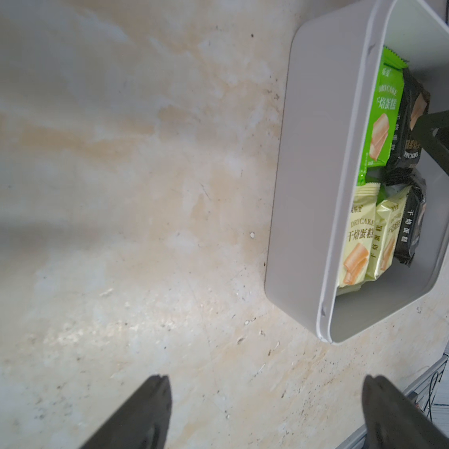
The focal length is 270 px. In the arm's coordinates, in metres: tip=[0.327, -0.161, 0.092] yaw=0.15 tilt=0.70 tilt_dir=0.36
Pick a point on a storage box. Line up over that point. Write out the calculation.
Storage box: pixel (338, 43)
Going straight down, the gripper lands at: (170, 286)
Gap right in the image ≈ 0.081 m
Gap up in the image ≈ 0.117 m
Image right, in the arm's axes = (cos(yaw), sin(yaw)) = (cos(0.15), sin(0.15)) = (0.989, 0.149)
Image up, in the arm's axes = (-sin(yaw), cos(yaw)) = (-0.149, 0.989)
Move = gap right * image right + gap up * image up = 0.081 * (0.989, 0.149) + 0.117 * (-0.149, 0.989) = (0.063, 0.128) m
Goal = tip + move = (0.327, -0.161) + (0.063, 0.128) = (0.390, -0.033) m
Distance to move = sqrt(0.063^2 + 0.128^2) = 0.143 m
Already lined up (within 0.02 m)? 0.143 >= 0.02, so no
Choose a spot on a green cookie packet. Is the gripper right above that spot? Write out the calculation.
Green cookie packet: pixel (388, 91)
Going straight down, the gripper lands at: (170, 286)
Gap right in the image ≈ 0.159 m
Gap up in the image ≈ 0.102 m
Image right, in the arm's axes = (cos(yaw), sin(yaw)) = (cos(0.15), sin(0.15)) = (0.989, 0.149)
Image up, in the arm's axes = (-sin(yaw), cos(yaw)) = (-0.149, 0.989)
Move = gap right * image right + gap up * image up = 0.159 * (0.989, 0.149) + 0.102 * (-0.149, 0.989) = (0.142, 0.125) m
Goal = tip + move = (0.327, -0.161) + (0.142, 0.125) = (0.469, -0.036) m
Distance to move = sqrt(0.142^2 + 0.125^2) = 0.189 m
Lined up (within 0.02 m)? 0.189 >= 0.02, so no
